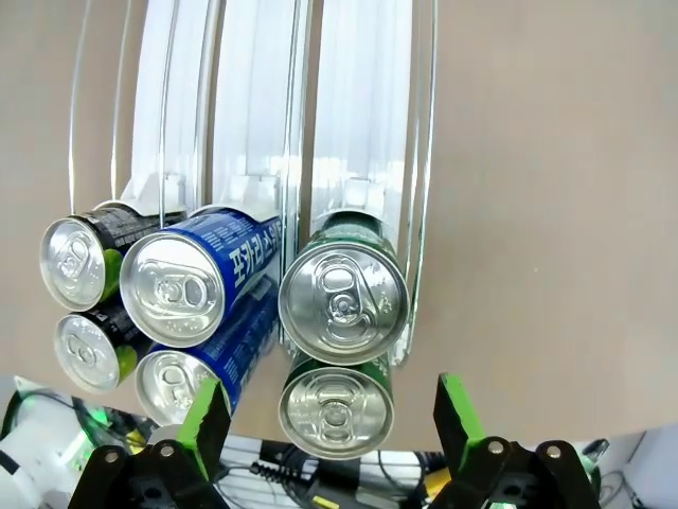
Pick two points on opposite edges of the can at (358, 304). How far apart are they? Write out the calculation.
Actual size ≈ 5.2 cm
Edges: (304, 249), (395, 341)
Size in pixels = √((395 − 304)² + (341 − 249)²) = 129 px
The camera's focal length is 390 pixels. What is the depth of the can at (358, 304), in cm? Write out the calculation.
Distance = focal length × actual size ÷ size in pixels = 390 × 5.2 ÷ 129 = 15.7 cm
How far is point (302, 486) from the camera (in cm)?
48.6
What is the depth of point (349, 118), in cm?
25.8
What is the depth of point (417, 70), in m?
0.251
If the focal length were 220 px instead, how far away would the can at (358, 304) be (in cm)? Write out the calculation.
Distance = focal length × actual size ÷ size in pixels = 220 × 5.2 ÷ 129 = 8.9 cm
